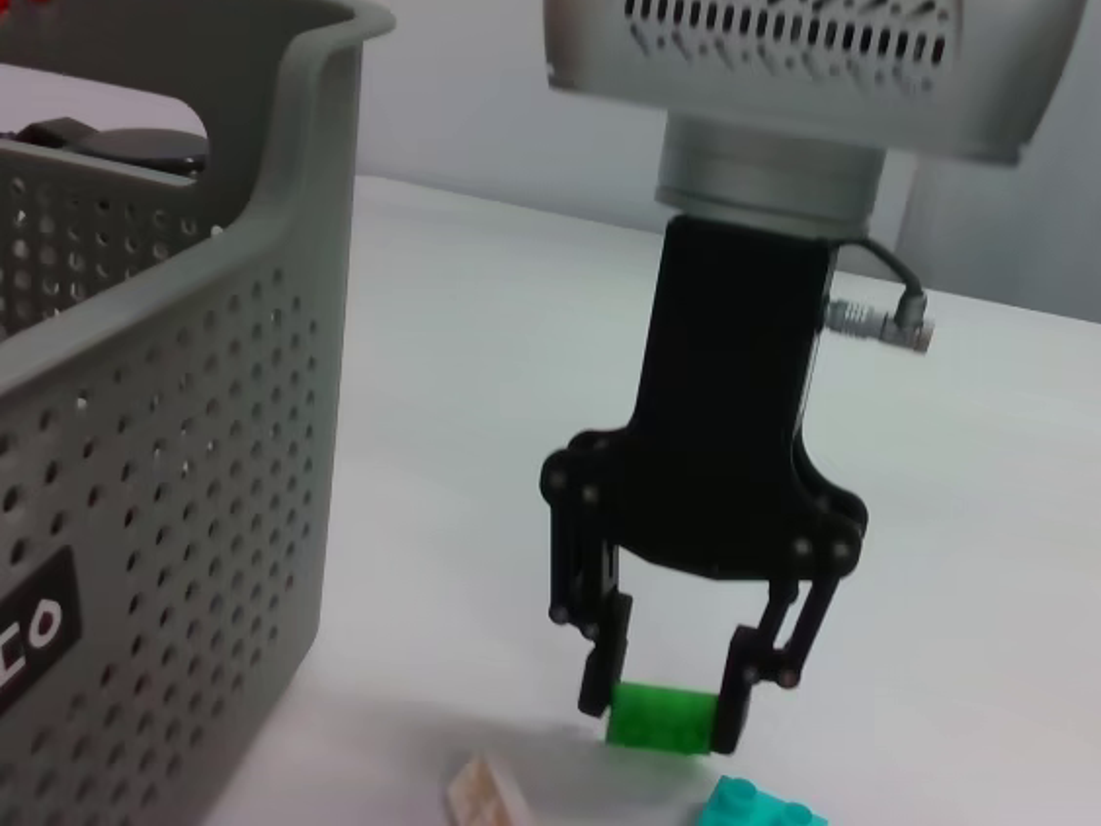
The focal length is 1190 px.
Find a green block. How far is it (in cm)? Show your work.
Location: (658, 717)
Edge pixels: (612, 712), (713, 726)
Span in the image = sqrt((713 - 612)**2 + (726 - 712)**2) = 102 px
Physical span ~ 2.9 cm
Distance = focal length * physical span / span in the image = 1190 * 2.9 / 102 = 33.8 cm
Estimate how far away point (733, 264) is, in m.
0.271
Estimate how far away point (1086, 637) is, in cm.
43.4
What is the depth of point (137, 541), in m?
0.238
